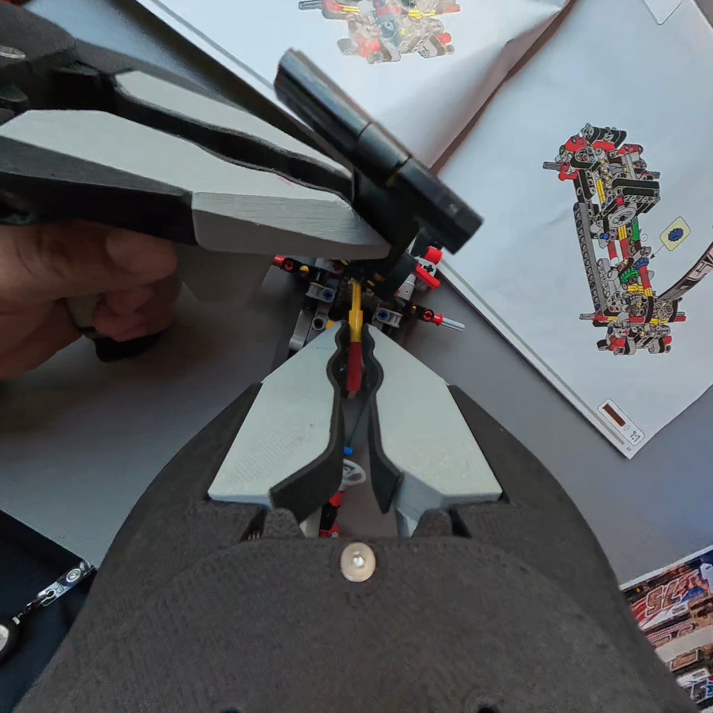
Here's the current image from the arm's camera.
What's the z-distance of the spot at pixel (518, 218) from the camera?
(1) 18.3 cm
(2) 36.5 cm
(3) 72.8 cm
(1) 18.3 cm
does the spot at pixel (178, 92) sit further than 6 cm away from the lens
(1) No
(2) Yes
(2) Yes
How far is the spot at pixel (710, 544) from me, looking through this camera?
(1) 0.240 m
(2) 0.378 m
(1) 0.240 m
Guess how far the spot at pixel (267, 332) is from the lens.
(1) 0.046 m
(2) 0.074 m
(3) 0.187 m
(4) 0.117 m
(3) 0.187 m
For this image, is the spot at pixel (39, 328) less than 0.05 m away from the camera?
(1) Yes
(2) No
(2) No
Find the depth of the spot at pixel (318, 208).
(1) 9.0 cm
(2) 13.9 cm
(1) 9.0 cm
